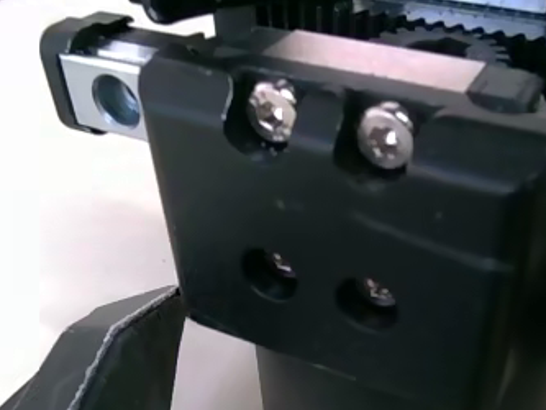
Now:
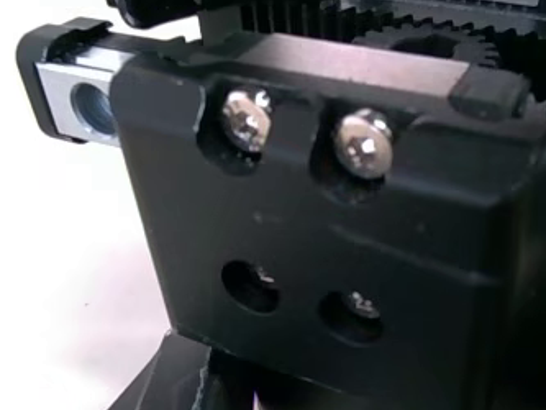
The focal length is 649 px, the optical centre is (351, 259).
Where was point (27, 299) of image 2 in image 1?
[85, 244]
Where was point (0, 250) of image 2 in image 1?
[79, 199]
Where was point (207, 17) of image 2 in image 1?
[223, 15]
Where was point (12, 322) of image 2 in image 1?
[67, 261]
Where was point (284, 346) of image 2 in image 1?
moved
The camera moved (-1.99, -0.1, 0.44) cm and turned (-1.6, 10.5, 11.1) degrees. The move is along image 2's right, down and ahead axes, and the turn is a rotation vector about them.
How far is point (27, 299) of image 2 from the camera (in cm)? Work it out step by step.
Match in image 1: (85, 244)
Lens distortion: small
Without the rotation = (85, 244) rotated by (1.6, -10.5, -11.1) degrees = (-66, 292)
Parallax in x = -66 - 27 = -93 px
Pixels from centre = -66 - 351 = -417 px
Depth = (focal length · move right - pixels from centre · move ahead) / parallax = (649 · (-1.99) - (-417) · 0.44) / (-93) = (-1291.51 - (-183.48)) / (-93) = -1108.03 / (-93) = 11.9 cm
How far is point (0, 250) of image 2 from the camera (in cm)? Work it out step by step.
Match in image 1: (79, 199)
Lens distortion: small
Without the rotation = (79, 199) rotated by (1.6, -10.5, -11.1) degrees = (-84, 245)
Parallax in x = -84 - 0 = -84 px
Pixels from centre = -84 - 351 = -435 px
Depth = (focal length · move right - pixels from centre · move ahead) / parallax = (649 · (-1.99) - (-435) · 0.44) / (-84) = (-1291.51 - (-191.4)) / (-84) = -1100.11 / (-84) = 13.1 cm
